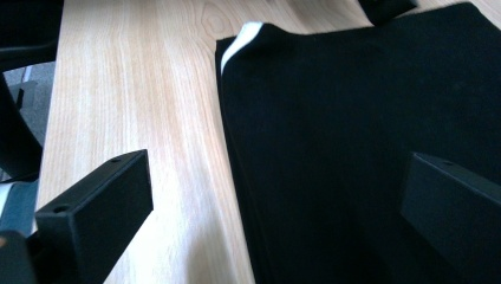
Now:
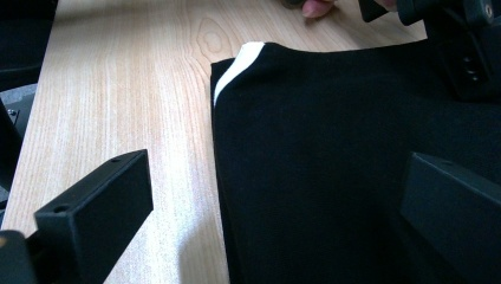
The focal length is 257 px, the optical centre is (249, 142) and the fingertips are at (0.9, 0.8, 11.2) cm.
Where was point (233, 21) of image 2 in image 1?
[232, 6]
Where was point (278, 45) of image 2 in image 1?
[273, 26]
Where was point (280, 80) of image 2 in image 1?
[275, 54]
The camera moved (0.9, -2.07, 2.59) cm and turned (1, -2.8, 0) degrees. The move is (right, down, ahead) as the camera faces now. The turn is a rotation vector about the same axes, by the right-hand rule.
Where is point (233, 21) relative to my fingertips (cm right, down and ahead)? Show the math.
In image 1: (232, 6)
Lens distortion: small
Corrected for the turn = (232, 6) rotated by (-1, 2.8, 0) degrees = (245, 12)
Disparity in x = 245 - 233 = 12 px
Pixels from centre = 245 - 249 = -4 px
Depth = (focal length * move right - pixels from centre * move ahead) / disparity = (257 * 0.9 - (-4) * 2.59) / 12 = (231.3 - (-10.36)) / 12 = 241.66 / 12 = 20.1 cm
Right of the camera = (x - centre x) * depth / focal length = (233 - 249) * 20.1 / 257 = -1.3 cm
Down from the camera = (y - centre y) * depth / focal length = (21 - 142) * 20.1 / 257 = -9.5 cm
From the fingertips = (right, down, depth) - fingertips = (-1.3, -9.5, 20.1) - (0.9, 0.8, 11.2) = (-2.2, -10.3, 8.9) cm
Between the fingers? no
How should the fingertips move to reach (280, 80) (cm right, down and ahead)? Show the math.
In image 1: (275, 54)
Lens distortion: small
Corrected for the turn = (275, 54) rotated by (-1, 2.8, 0) degrees = (288, 58)
Disparity in y = 58 - 80 = -22 px
Pixels from centre = 58 - 142 = -84 px
Depth = (focal length * move down - pixels from centre * move ahead) / disparity = (257 * (-2.07) - (-84) * 2.59) / (-22) = (-531.99 - (-217.56)) / (-22) = -314.43 / (-22) = 14.3 cm
Right of the camera = (x - centre x) * depth / focal length = (280 - 249) * 14.3 / 257 = 1.7 cm
Down from the camera = (y - centre y) * depth / focal length = (80 - 142) * 14.3 / 257 = -3.4 cm
From the fingertips = (right, down, depth) - fingertips = (1.7, -3.4, 14.3) - (0.9, 0.8, 11.2) = (0.8, -4.2, 3.1) cm
Between the fingers? no
